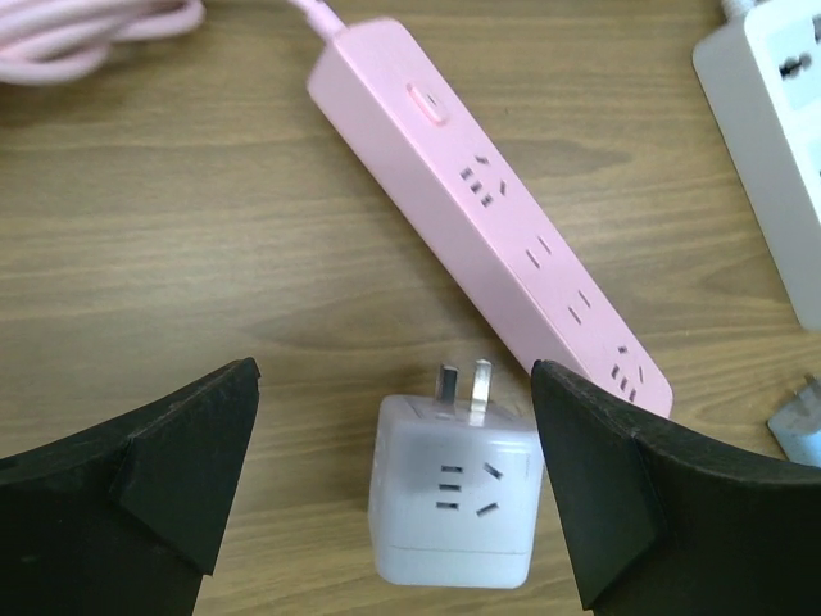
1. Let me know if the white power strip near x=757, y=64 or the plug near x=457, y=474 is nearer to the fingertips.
the plug
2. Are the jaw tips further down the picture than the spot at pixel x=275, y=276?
yes
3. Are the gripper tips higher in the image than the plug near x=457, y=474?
yes
